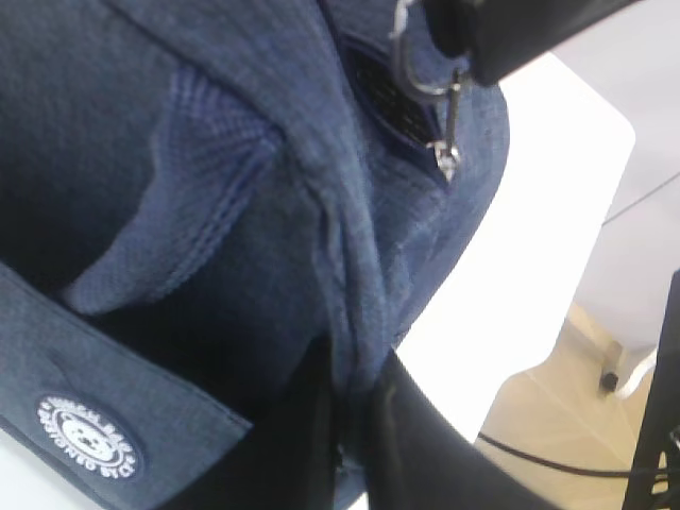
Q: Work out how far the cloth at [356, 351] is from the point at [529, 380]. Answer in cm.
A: Straight line: 145.0 cm.
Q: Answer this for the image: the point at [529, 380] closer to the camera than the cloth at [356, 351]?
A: Nope
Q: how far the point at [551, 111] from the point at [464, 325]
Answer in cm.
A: Estimated: 32.4 cm.
